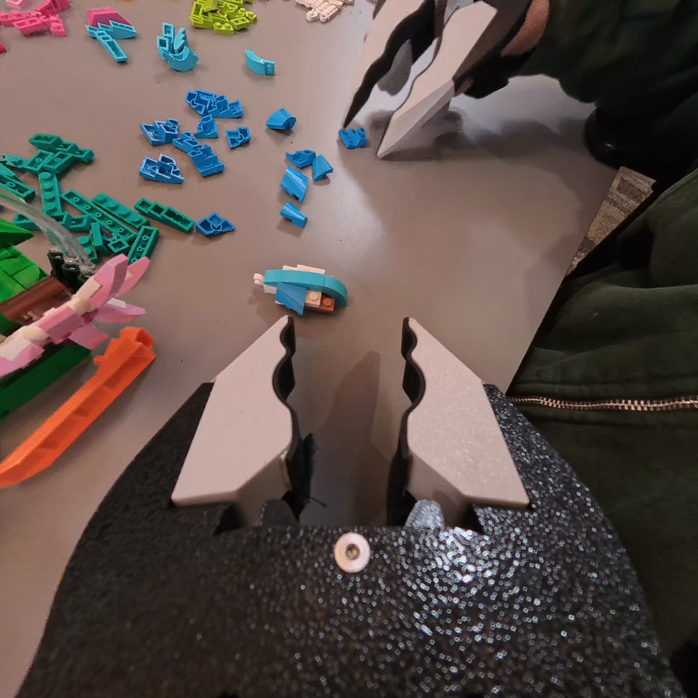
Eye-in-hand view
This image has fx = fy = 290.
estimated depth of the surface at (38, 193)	16.5 centimetres.
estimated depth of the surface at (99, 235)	15.3 centimetres.
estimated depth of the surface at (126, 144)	19.1 centimetres.
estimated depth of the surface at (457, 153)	25.9 centimetres.
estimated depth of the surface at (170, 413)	13.4 centimetres.
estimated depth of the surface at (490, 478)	6.6 centimetres.
